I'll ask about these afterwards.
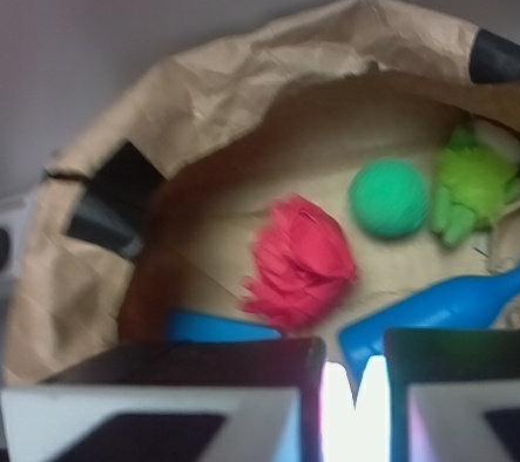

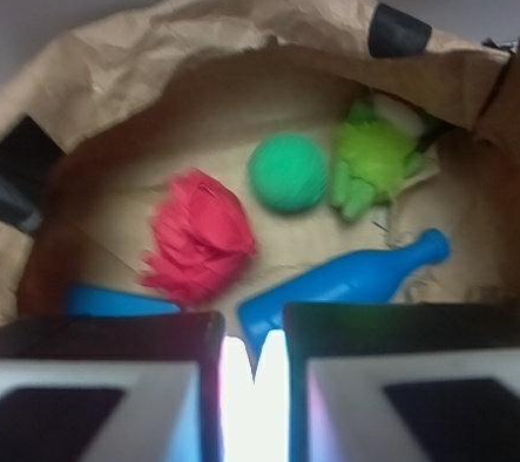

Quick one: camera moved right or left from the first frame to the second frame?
right
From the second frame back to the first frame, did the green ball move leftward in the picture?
no
